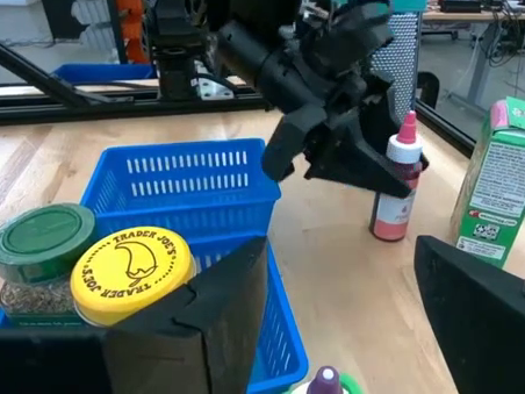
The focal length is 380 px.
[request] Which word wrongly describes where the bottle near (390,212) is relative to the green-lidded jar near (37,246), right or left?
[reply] Left.
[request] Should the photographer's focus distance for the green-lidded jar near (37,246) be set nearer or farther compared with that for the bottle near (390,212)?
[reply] Nearer.
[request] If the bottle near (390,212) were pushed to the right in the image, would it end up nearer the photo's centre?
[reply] No.
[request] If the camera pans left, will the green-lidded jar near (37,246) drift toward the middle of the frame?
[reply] Yes.
